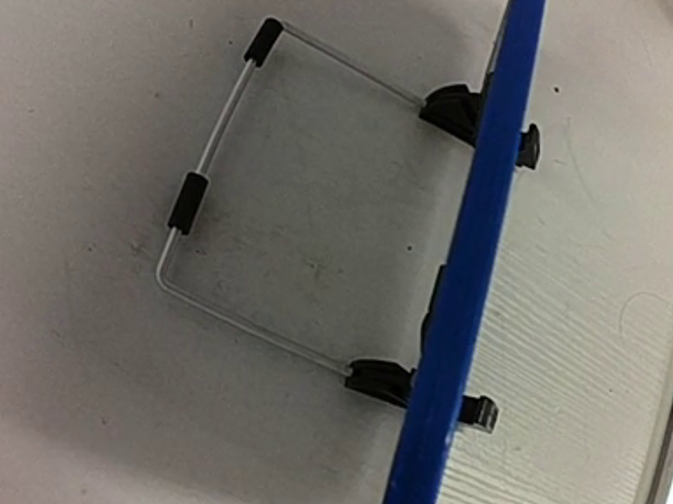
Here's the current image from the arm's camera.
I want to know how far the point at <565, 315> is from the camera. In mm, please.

325mm

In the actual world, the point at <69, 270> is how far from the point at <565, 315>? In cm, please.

26.2cm

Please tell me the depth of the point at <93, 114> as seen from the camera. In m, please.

0.264m

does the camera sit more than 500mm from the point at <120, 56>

no

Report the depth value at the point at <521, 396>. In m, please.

0.299m

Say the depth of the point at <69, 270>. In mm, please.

242mm

